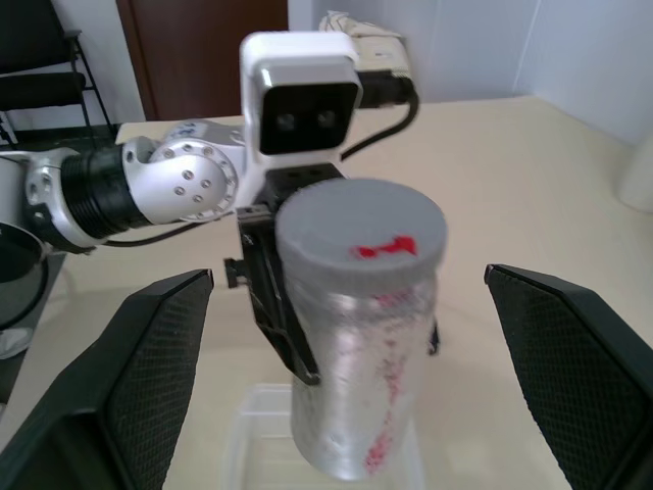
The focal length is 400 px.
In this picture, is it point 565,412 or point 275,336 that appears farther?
point 275,336

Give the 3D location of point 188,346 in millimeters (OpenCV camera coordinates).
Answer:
(-28, 22, 85)

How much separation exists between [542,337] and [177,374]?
0.073m

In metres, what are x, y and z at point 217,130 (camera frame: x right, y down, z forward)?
(-0.064, -0.071, 0.252)

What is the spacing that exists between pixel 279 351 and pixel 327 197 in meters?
0.061

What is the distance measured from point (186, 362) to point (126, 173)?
193 millimetres

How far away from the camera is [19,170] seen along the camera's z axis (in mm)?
249

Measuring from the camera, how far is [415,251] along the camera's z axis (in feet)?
0.363

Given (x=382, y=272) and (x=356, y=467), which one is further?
(x=356, y=467)

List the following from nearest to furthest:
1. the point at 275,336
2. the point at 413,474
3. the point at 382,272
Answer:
the point at 382,272 < the point at 275,336 < the point at 413,474

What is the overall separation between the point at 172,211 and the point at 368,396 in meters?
0.174

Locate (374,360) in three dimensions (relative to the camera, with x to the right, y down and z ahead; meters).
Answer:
(0.017, 0.037, 0.124)

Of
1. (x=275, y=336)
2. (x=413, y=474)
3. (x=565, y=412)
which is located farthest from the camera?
(x=413, y=474)

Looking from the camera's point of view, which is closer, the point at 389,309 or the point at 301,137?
the point at 389,309

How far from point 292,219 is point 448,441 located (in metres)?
0.206

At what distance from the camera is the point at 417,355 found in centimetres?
13.2

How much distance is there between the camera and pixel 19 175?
248mm

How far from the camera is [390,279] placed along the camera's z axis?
0.352 feet

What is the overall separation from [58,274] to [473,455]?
36.9 cm

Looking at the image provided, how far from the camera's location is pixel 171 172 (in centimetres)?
23.8

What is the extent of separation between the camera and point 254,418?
0.845 ft

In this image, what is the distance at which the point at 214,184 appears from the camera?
24.3 centimetres

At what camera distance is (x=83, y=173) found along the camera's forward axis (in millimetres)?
244
